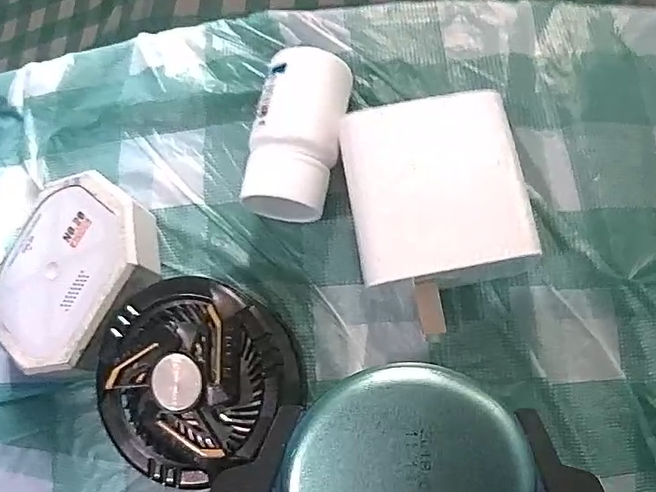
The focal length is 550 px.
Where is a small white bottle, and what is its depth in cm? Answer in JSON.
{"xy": [303, 102], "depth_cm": 15.1}
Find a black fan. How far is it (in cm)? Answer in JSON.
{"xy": [199, 367], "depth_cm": 13.5}
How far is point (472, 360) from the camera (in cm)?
16.0
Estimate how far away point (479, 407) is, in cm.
8.9
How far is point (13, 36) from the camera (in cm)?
60.5
